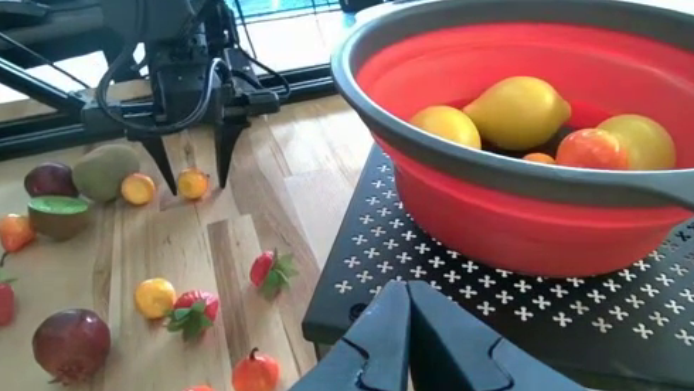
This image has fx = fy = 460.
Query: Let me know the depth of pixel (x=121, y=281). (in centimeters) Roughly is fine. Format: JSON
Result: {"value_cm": 41}
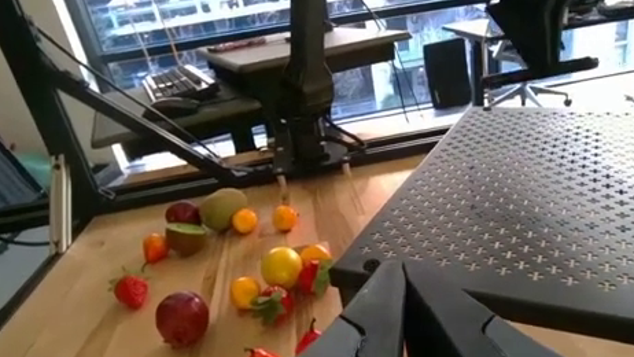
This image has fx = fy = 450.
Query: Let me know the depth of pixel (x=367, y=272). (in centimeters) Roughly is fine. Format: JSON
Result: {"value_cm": 24}
